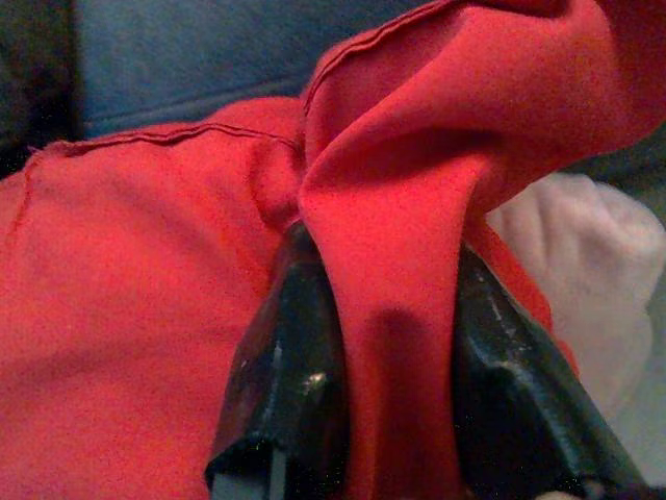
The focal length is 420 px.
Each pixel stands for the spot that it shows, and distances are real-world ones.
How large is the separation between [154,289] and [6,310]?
34mm

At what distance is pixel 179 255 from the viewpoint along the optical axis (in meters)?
0.096

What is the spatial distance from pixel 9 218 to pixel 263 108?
7.7 centimetres

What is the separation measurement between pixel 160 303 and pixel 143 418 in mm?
23

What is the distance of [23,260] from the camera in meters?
0.103

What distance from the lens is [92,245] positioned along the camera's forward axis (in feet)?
0.327

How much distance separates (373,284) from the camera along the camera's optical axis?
0.062 metres

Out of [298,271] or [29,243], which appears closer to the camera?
[298,271]

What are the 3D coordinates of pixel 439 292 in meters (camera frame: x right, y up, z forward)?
(0.016, -0.007, 0.062)

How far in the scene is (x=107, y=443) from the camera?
0.244ft

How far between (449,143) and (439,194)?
0.035 feet

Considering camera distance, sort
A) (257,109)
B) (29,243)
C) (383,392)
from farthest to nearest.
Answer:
(257,109)
(29,243)
(383,392)

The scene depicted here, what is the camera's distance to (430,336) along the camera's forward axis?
60 mm

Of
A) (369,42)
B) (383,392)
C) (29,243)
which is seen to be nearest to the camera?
(383,392)

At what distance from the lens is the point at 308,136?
9.1 centimetres

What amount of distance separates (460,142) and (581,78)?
0.080 ft

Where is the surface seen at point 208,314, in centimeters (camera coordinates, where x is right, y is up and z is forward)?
(-2.6, -1.5, 8.8)

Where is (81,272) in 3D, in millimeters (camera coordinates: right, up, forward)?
(-58, -7, 96)

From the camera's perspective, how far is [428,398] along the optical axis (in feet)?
0.200

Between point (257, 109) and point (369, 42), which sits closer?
point (369, 42)

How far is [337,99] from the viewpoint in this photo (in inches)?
3.45

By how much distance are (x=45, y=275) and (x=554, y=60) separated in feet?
0.380
